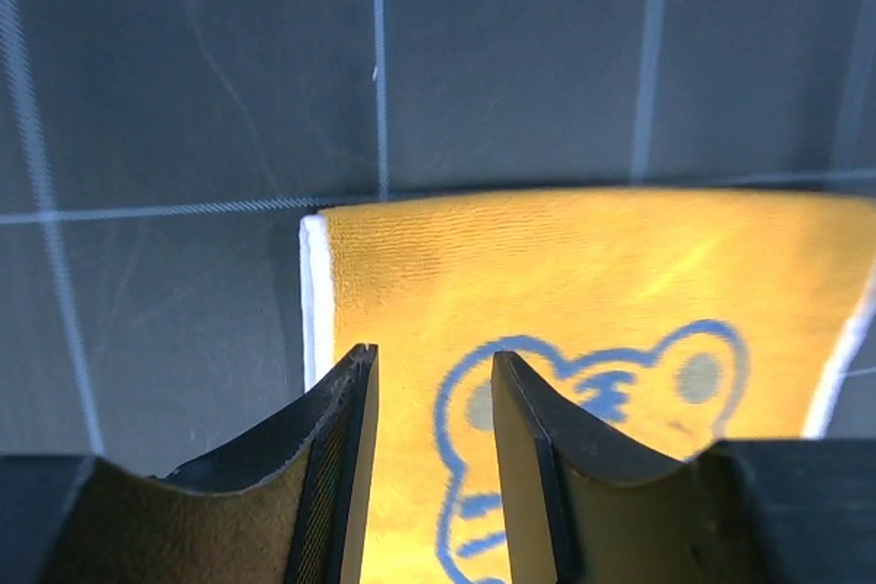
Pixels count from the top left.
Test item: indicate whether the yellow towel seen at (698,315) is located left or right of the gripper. right
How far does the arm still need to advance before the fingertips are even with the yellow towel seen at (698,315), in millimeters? 71
